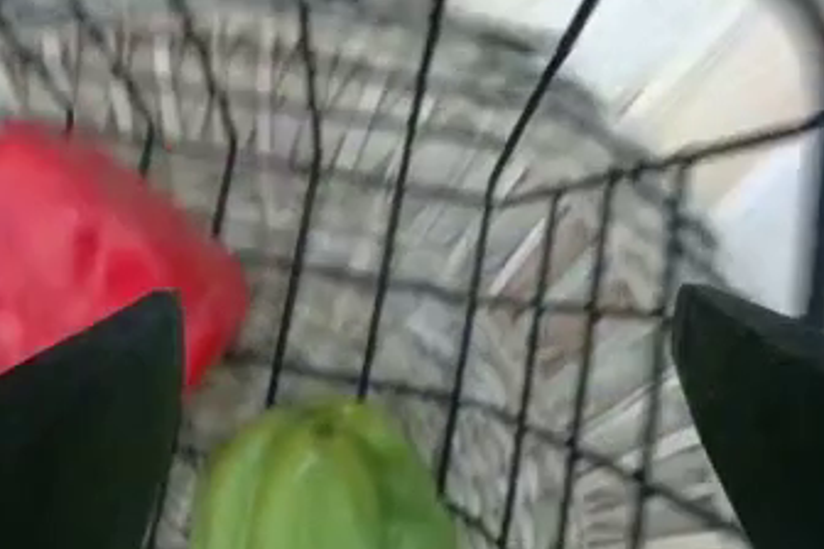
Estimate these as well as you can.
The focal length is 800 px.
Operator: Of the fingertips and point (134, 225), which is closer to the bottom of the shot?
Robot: The fingertips are nearer the bottom of the shot than point (134, 225).
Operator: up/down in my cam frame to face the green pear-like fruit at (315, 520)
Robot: Direction: down.
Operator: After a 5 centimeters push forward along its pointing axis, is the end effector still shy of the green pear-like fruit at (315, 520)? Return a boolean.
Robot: false
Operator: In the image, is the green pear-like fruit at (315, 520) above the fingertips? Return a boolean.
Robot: False.
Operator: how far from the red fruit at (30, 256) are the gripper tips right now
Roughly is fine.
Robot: The gap is 10 centimeters.
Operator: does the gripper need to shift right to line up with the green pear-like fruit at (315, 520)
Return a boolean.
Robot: false
